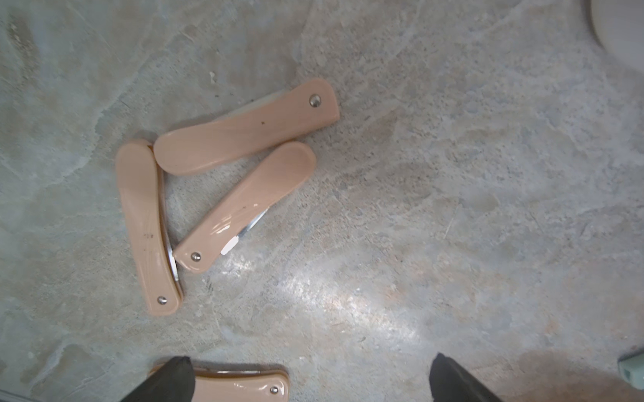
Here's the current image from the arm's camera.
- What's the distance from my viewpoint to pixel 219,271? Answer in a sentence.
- Measured from the camera, pixel 219,271 is 15.8cm away.
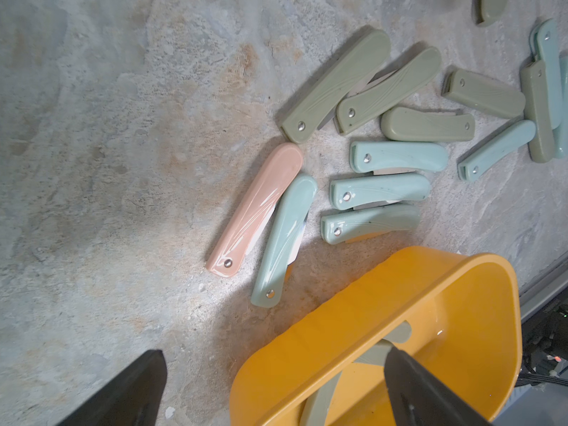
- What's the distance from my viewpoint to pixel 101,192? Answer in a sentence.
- Measured from the camera, pixel 101,192 is 13.3cm away.
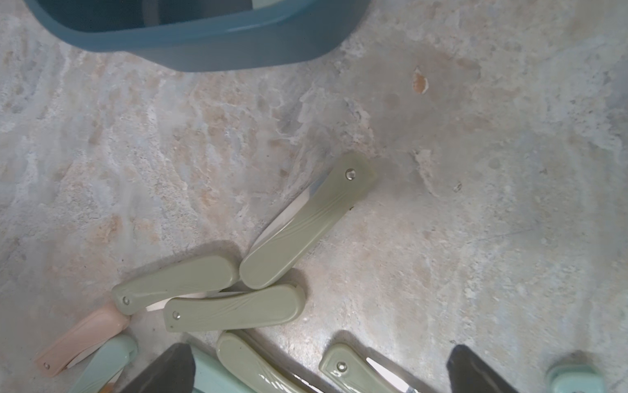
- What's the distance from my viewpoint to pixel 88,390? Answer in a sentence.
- Measured from the camera, pixel 88,390 is 21.5cm away.
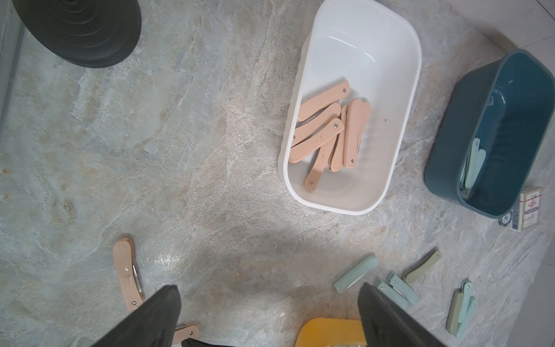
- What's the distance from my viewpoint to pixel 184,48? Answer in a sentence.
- Measured from the camera, pixel 184,48 is 24.6cm away.
